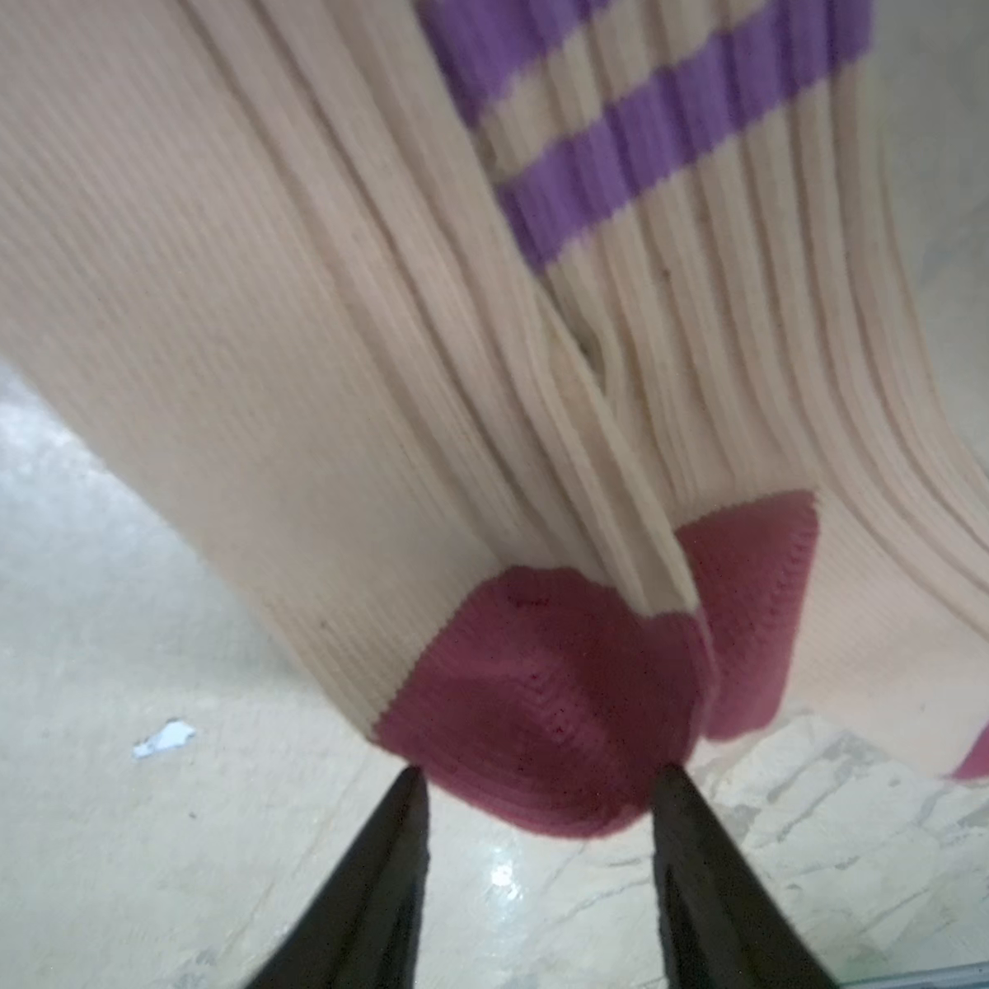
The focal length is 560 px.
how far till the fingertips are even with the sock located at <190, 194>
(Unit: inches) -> Roughly 0.6 inches ahead of the tips.
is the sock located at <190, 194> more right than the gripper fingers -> Nope
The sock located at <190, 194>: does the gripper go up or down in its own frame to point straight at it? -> It's up.
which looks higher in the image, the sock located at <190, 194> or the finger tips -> In the image, the sock located at <190, 194> appears higher than the finger tips.
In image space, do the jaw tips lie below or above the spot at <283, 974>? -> In the photo, the jaw tips are above the spot at <283, 974>.
